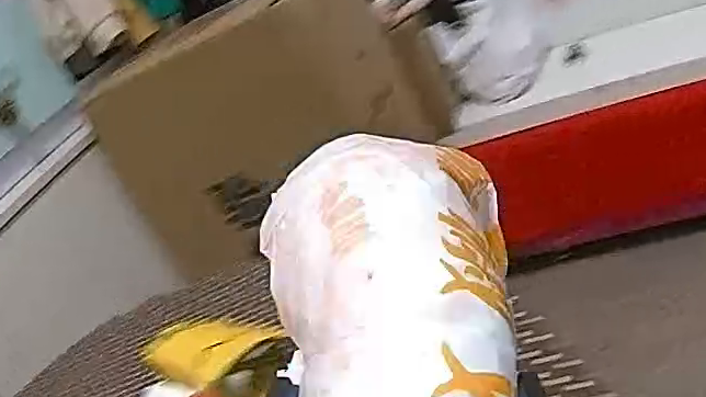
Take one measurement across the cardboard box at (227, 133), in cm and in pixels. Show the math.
Physical span ≈ 53.9 cm
Edge pixels: (132, 196), (385, 32)
Apparent span = √((385 − 132)² + (196 − 32)²) = 302 px
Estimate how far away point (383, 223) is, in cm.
12.6
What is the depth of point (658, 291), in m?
1.320
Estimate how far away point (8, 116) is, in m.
1.033
